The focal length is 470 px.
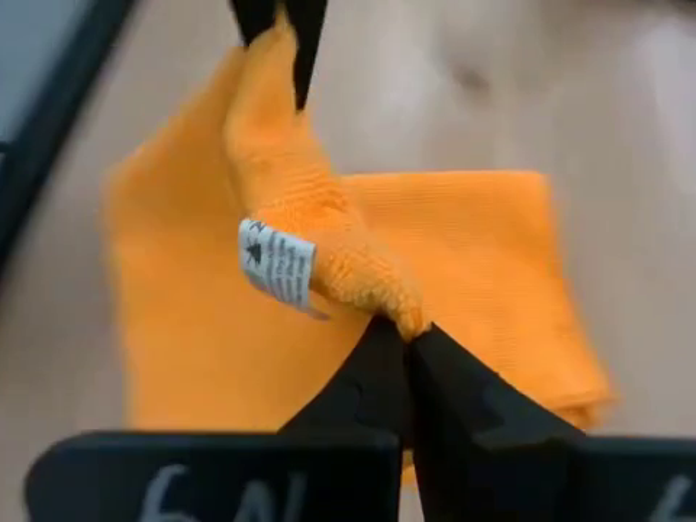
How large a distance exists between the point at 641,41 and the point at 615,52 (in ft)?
0.146

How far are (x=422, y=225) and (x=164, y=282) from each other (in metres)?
0.137

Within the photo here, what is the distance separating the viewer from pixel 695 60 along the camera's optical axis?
1.382 ft

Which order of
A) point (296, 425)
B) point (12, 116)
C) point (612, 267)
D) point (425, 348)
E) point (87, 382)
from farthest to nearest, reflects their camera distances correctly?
1. point (612, 267)
2. point (12, 116)
3. point (87, 382)
4. point (425, 348)
5. point (296, 425)

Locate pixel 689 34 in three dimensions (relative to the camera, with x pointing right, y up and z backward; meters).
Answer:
(0.326, 0.217, -0.440)

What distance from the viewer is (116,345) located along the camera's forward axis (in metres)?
0.201

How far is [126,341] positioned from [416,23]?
0.292 m

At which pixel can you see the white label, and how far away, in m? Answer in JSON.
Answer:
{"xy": [274, 268], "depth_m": 0.109}

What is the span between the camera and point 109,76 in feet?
0.851

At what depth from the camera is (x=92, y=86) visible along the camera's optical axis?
254 millimetres

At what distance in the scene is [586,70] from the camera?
1.224ft

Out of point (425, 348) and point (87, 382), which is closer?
point (425, 348)

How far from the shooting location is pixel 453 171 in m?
0.290

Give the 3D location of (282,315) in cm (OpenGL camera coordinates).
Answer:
(-3.0, -2.5, -21.5)

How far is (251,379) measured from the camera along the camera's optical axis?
0.672 ft

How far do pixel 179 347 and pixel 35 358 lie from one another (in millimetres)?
56

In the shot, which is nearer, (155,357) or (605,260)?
(155,357)

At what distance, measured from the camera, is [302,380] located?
0.679ft
